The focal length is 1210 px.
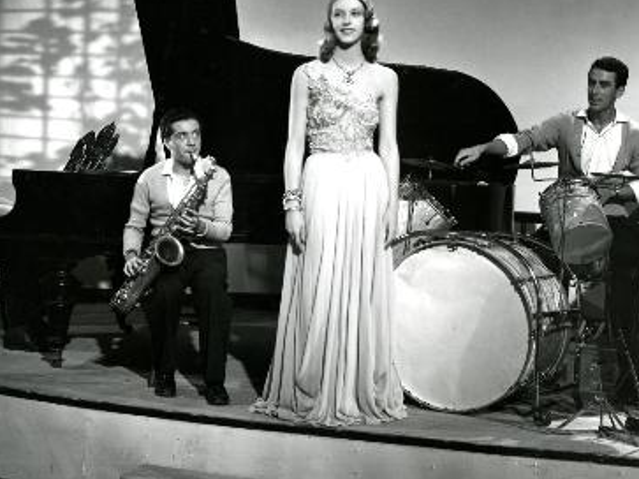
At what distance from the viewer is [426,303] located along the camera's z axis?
14.6 ft

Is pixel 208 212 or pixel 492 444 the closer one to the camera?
pixel 492 444

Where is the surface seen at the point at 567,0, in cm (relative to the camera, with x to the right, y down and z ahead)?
(146, -140, 706)

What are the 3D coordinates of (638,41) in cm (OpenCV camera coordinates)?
(183, -114, 690)

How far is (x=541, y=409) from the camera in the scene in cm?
440

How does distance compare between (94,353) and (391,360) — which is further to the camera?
(94,353)

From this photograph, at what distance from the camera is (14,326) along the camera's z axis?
18.4 ft

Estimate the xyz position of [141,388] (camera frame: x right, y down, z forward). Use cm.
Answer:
(-71, 60, 490)

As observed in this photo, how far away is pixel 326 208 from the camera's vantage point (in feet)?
14.0

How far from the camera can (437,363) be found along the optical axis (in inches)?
176

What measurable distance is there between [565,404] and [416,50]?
323 cm

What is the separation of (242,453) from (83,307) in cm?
354

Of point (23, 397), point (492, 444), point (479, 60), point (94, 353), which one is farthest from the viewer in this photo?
point (479, 60)

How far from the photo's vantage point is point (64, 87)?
7939mm

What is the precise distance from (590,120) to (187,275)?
1837 millimetres

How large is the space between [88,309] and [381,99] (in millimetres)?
3762

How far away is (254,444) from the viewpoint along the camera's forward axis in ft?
14.2

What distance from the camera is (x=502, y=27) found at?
7.25 meters

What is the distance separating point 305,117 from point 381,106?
0.90 feet

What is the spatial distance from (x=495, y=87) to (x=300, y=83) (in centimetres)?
321

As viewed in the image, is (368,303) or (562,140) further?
(562,140)

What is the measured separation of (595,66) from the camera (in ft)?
16.5

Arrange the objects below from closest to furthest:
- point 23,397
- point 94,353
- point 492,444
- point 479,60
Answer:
point 492,444
point 23,397
point 94,353
point 479,60
